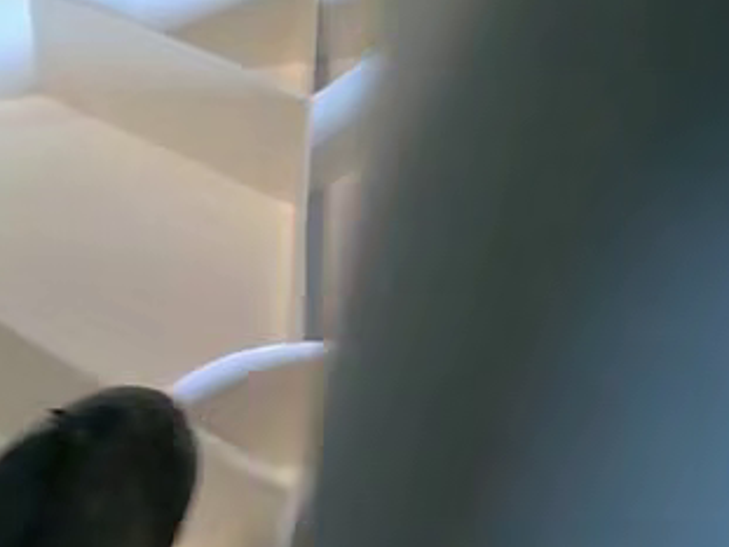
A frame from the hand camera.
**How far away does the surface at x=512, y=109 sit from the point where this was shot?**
about 4.8 cm

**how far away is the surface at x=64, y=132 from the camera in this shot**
about 25.6 cm

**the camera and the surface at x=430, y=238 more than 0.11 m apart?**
nope

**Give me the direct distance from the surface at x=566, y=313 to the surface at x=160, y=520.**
about 4.9 cm

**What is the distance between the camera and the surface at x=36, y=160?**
about 24.3 cm

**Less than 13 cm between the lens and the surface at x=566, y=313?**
yep

